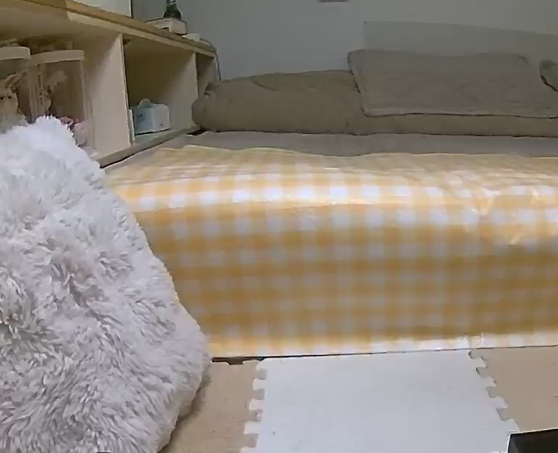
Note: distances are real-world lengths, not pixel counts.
**Can you estimate how far the spot at pixel <171, 417> is from the spot at pixel <225, 14>? A rough figure will do. Don't use digits.**
Seventy-one inches.

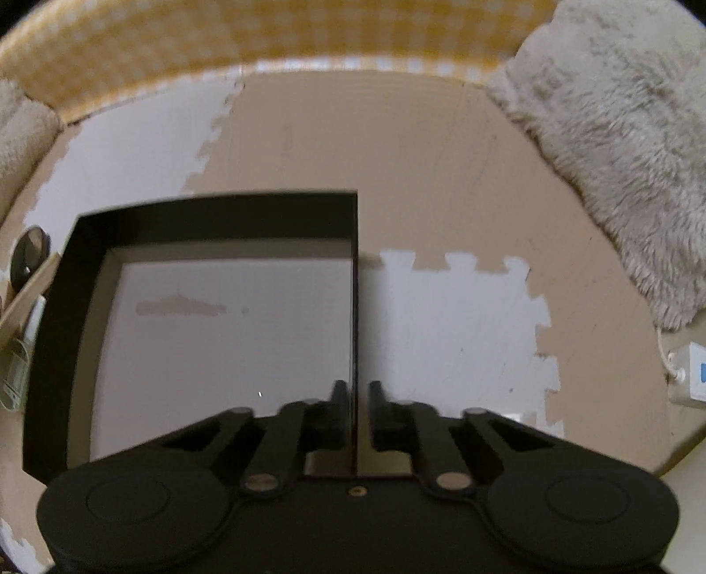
**Can you estimate how far the spot at pixel <563, 446> is from the spot at pixel <591, 117>? A rough figure will do. Don't use digits.**
Twelve inches.

